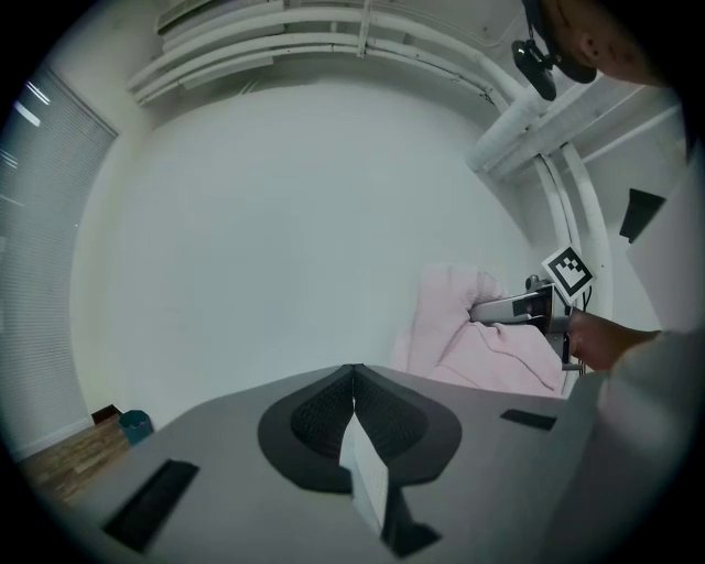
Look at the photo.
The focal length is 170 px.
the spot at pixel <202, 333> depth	560 mm
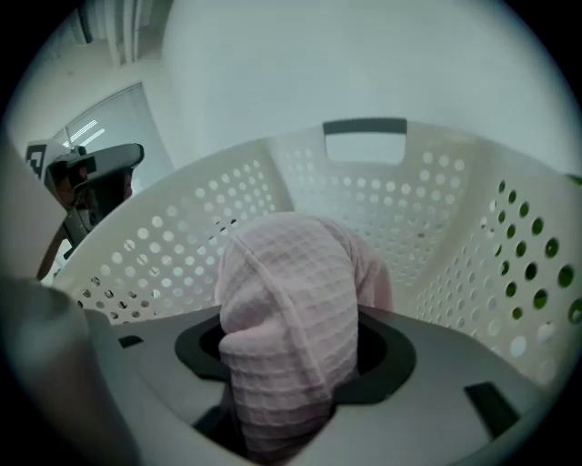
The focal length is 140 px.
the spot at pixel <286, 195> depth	205 mm
